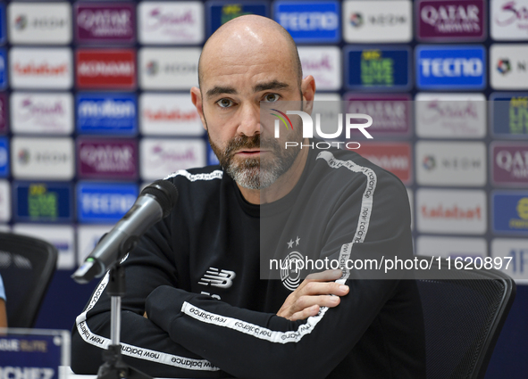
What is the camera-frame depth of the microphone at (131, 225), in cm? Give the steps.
Edge pixels: (173, 184), (76, 282)
Physical span across the line of sight: about 17.3 cm
Apparent span = sqrt((173 - 76)^2 + (282 - 184)^2) = 138 px
Focal length: about 3540 px
Distance = focal length * physical span / apparent span = 3540 * 17.3 / 138 = 443.8 cm
